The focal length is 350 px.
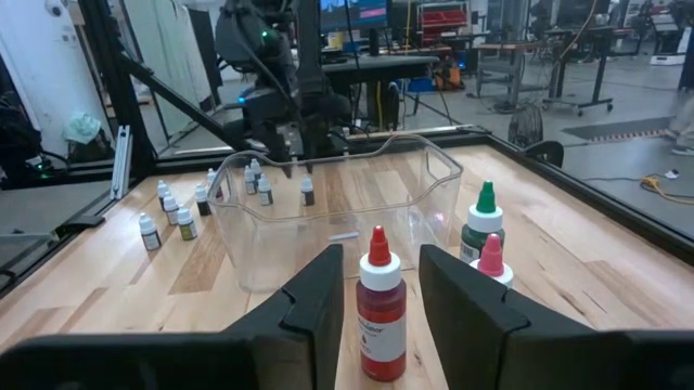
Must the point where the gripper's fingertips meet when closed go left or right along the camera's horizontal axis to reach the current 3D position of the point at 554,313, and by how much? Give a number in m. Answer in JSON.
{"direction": "right", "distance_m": 0.027}

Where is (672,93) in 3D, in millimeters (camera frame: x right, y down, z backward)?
(2587, -818, -2772)

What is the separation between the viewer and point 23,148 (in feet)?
2.166

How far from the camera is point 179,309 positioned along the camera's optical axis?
1.138 ft

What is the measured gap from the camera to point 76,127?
2975 mm

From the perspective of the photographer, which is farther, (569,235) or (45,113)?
(45,113)

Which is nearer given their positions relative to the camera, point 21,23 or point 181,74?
point 21,23

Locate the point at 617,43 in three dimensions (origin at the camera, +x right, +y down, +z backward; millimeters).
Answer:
(2303, -1303, -2969)

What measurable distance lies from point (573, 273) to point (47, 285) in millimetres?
575

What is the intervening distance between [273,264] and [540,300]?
0.257 metres

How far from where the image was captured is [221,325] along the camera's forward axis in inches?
12.72

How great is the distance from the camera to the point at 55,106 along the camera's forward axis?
2.828 m

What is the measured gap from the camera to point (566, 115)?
2.924 meters

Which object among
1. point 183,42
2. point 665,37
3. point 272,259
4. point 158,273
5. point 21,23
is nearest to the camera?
point 272,259

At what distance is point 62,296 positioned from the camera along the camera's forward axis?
377 millimetres

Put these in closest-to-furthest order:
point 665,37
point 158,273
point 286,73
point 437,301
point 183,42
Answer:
point 437,301 → point 158,273 → point 286,73 → point 665,37 → point 183,42

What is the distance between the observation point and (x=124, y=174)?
630 mm

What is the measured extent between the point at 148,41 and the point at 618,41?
14.344 feet

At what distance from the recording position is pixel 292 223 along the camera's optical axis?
0.324 metres

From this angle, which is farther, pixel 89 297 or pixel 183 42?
pixel 183 42

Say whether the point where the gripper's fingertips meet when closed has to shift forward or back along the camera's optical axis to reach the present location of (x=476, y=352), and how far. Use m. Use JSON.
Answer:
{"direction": "back", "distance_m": 0.041}

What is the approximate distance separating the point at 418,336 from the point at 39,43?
369.0 cm

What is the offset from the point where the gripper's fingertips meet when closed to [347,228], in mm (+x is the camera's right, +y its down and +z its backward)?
(-11, 12, -228)

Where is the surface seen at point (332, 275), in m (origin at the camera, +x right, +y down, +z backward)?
(-0.004, 0.019, -0.083)

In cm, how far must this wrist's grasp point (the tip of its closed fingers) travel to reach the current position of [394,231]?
25.2

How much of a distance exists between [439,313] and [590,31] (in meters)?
3.753

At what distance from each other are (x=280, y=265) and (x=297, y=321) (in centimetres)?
30.0
